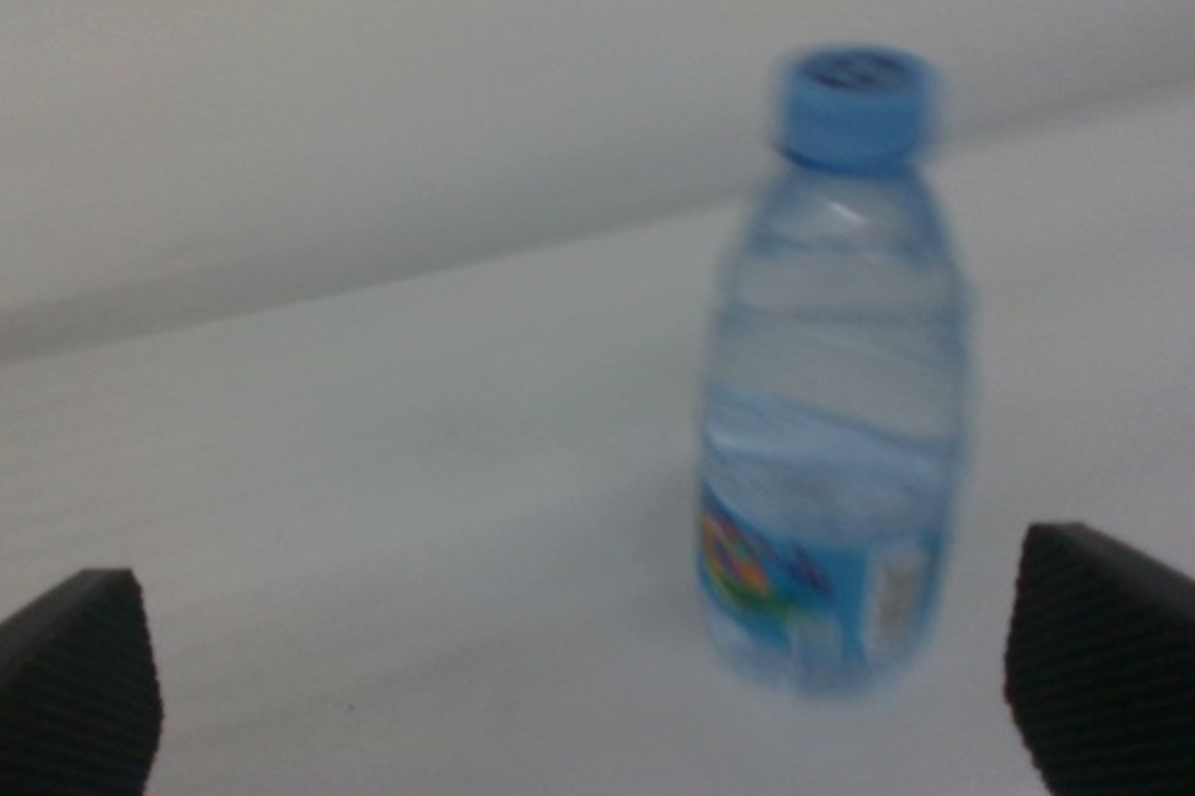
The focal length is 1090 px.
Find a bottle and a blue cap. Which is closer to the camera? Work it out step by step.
Bottle: at (784, 502), depth ≈ 26.4 cm
Blue cap: at (855, 85), depth ≈ 22.4 cm
Depths: 22.4 < 26.4
Closer: blue cap
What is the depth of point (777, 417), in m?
0.26
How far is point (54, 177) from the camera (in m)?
0.49
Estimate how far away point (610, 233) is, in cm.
53.0
